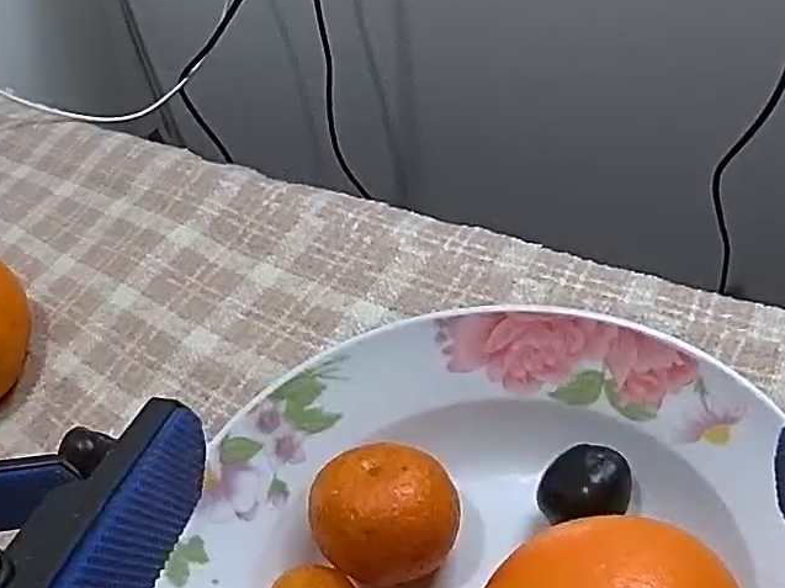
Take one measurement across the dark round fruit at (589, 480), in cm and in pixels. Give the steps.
Physical size ≈ 2.5 cm
Opposite edges: (539, 488), (632, 475)
Size in pixels = √((632 − 539)² + (488 − 475)²) = 94 px
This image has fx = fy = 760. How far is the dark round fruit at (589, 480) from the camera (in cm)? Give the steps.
Distance from the camera = focal length × physical size ÷ size in pixels = 760 × 2.5 ÷ 94 = 20.2 cm
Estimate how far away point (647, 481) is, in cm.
19.6
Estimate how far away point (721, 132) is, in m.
0.393
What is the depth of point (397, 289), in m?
0.281
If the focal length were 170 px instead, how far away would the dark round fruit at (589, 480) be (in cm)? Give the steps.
Distance from the camera = focal length × physical size ÷ size in pixels = 170 × 2.5 ÷ 94 = 4.5 cm
